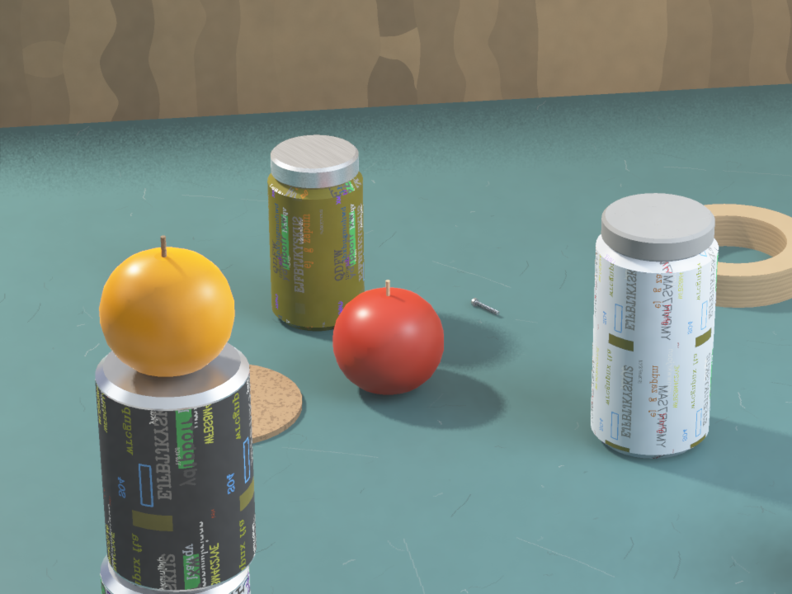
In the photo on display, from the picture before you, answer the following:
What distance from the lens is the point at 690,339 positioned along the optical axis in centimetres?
156.5

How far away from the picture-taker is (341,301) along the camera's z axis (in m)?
1.74

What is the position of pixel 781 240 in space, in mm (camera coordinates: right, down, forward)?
(269, -39, 1832)

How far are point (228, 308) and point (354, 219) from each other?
0.50 meters

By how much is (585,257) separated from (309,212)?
238 mm

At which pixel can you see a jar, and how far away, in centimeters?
(653, 325), 155.5 centimeters

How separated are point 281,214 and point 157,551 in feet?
1.60

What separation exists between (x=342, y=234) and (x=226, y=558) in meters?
0.48

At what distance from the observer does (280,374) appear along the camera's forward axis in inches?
66.64

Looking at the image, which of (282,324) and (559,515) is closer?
(559,515)

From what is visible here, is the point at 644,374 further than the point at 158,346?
Yes

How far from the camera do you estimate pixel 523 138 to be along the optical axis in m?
2.04

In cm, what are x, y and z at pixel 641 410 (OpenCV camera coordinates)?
(14.8, 6.8, 158.2)

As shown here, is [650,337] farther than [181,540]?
Yes

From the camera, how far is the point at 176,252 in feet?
4.05

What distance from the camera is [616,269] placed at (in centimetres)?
155.0

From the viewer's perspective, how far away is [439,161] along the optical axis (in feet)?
6.55

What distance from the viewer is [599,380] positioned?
159.6cm
